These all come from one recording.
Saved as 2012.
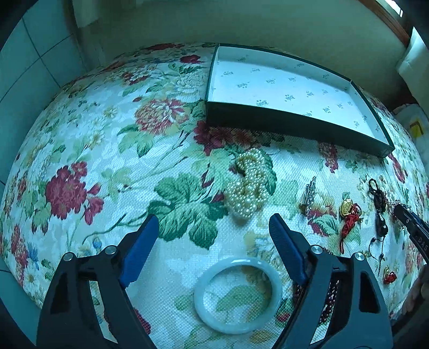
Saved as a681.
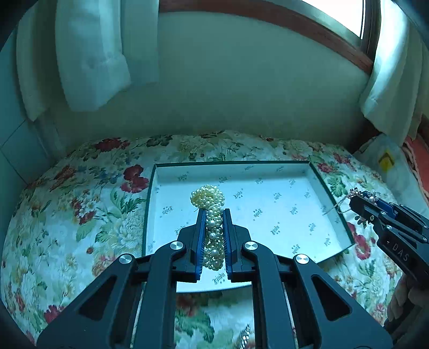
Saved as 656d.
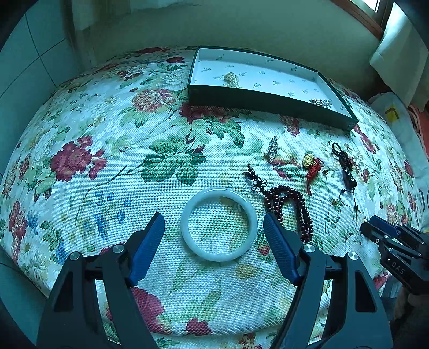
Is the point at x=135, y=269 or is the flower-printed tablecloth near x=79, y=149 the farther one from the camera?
the flower-printed tablecloth near x=79, y=149

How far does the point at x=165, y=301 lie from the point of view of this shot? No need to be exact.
0.11 metres

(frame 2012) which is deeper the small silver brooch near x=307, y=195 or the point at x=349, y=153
the point at x=349, y=153

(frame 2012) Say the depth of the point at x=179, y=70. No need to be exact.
0.25 metres

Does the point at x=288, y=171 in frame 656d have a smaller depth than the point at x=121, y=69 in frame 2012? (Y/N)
Y

